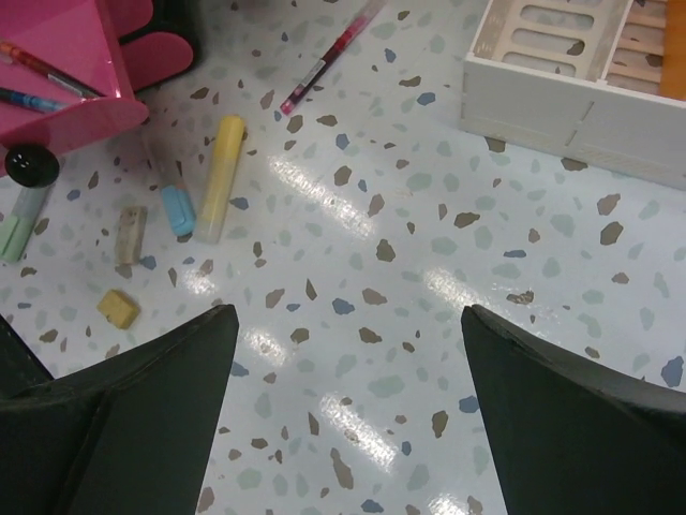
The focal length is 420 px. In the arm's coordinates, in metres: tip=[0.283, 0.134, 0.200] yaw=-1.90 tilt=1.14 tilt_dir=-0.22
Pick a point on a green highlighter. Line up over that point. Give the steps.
Green highlighter: at (15, 231)
Spot straight below the gripper: (403, 347)
Error right in the picture ≈ -0.378 m
Error up in the picture ≈ 0.114 m
Picture right, in the arm's axes = (cos(yaw), sin(yaw)) = (cos(-1.90), sin(-1.90)) = (-0.323, -0.946)
Picture up, in the arm's axes = (-sin(yaw), cos(yaw)) = (0.946, -0.323)
Move = error right · picture right + error up · picture up = -0.378 · (-0.323, -0.946) + 0.114 · (0.946, -0.323) = (0.230, 0.321) m
Goal = tip + move = (0.283, 0.134) + (0.230, 0.321) = (0.513, 0.455) m
Distance to move = √(0.230² + 0.321²) = 0.395 m
Lined up before the move (within 0.02 m)? 0.395 ≥ 0.02, so no
